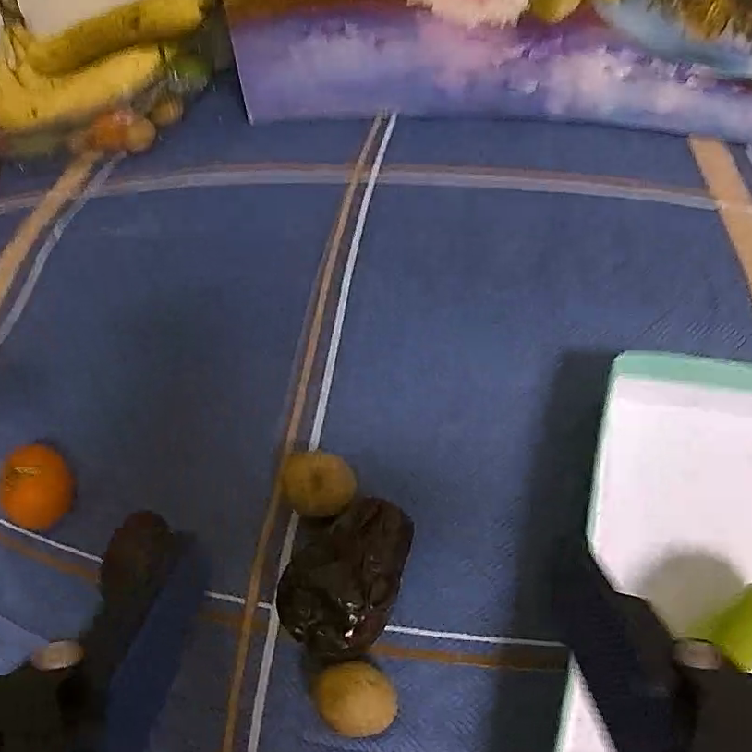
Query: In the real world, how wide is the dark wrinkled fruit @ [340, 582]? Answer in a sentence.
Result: Width-wise, the dark wrinkled fruit @ [340, 582] comes in at 1.4 inches.
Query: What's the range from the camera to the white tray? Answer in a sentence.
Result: The white tray sits 7.2 inches from the camera.
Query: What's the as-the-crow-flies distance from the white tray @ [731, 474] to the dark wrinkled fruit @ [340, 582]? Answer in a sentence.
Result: The estimated distance from the dark wrinkled fruit @ [340, 582] to the white tray @ [731, 474] is 5.9 inches.
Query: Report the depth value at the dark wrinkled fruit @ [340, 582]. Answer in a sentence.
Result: Relative to the camera, the dark wrinkled fruit @ [340, 582] sits at a depth of 6.4 inches.
